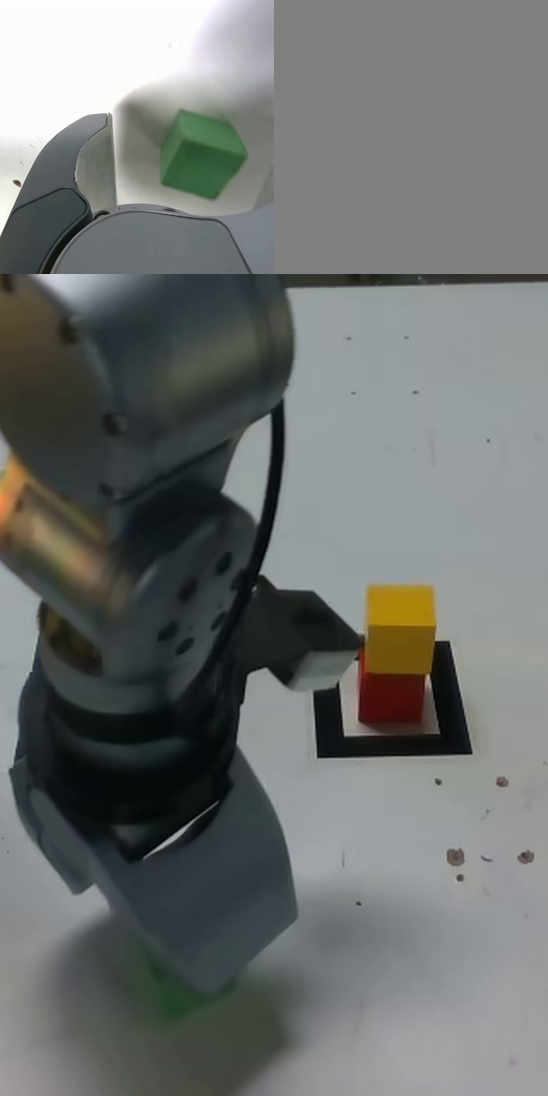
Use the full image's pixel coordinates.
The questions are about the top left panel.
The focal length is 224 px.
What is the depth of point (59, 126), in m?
0.19
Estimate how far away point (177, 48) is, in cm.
13.9
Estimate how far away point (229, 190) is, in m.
0.19
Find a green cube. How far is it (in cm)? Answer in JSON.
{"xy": [202, 154], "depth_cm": 12.9}
